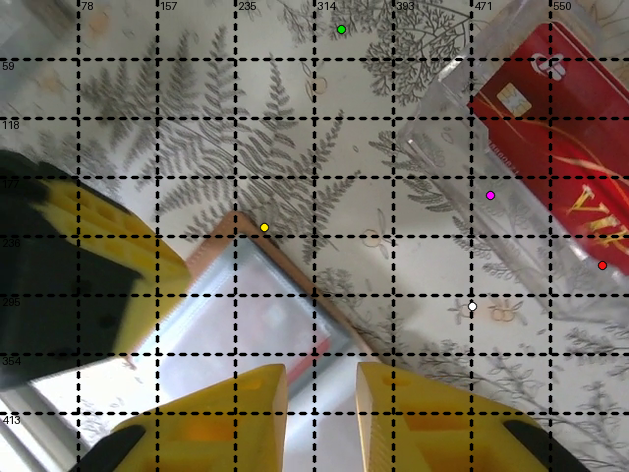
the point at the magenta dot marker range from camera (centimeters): 16.1
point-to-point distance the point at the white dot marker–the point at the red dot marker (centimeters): 5.3
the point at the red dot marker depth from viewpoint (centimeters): 15.2
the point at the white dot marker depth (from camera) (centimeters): 16.7
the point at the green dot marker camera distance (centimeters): 17.0
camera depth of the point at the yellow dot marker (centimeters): 18.7
